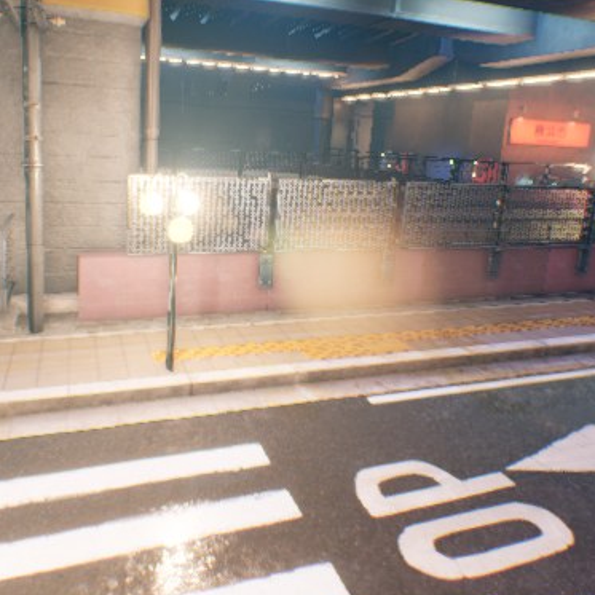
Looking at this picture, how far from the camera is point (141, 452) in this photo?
514cm

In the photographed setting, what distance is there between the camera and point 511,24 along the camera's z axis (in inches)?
860

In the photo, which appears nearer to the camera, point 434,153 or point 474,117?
point 474,117

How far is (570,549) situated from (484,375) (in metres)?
3.15

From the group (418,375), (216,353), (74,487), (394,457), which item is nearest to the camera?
(74,487)

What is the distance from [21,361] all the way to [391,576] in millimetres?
4736

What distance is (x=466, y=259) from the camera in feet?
33.1

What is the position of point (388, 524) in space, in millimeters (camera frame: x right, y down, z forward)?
(713, 1831, 4653)

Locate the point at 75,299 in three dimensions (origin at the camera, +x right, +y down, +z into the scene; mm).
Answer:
(-3513, 1, 7773)

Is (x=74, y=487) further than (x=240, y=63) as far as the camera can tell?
No

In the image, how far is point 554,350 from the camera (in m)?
8.53

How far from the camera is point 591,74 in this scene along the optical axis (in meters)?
22.5

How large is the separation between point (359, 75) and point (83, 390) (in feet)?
114

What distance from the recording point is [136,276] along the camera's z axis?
7572mm

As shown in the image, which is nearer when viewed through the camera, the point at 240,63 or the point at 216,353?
the point at 216,353

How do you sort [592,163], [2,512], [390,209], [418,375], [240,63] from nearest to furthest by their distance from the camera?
[2,512], [418,375], [390,209], [240,63], [592,163]

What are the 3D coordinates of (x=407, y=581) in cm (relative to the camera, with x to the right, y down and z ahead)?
(76, 201, 413)

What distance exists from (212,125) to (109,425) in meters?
49.8

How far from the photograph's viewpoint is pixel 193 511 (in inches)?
177

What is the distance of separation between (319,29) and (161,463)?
97.1ft

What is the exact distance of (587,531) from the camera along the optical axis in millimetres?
4883

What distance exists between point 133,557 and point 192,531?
493 mm

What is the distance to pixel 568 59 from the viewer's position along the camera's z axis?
2281 centimetres
